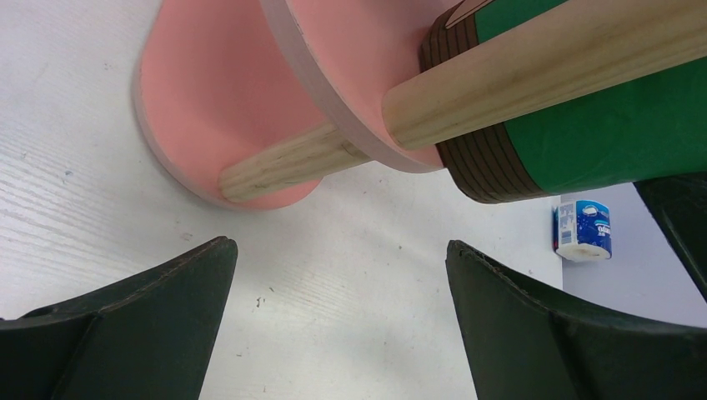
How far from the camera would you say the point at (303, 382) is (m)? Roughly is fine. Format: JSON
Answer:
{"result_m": 0.33}
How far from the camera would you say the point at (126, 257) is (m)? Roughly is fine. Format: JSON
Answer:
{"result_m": 0.25}
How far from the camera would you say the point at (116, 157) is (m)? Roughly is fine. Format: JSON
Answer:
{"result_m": 0.25}
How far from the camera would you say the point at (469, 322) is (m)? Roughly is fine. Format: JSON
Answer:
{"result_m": 0.12}
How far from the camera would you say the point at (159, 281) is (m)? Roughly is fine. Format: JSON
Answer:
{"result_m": 0.09}
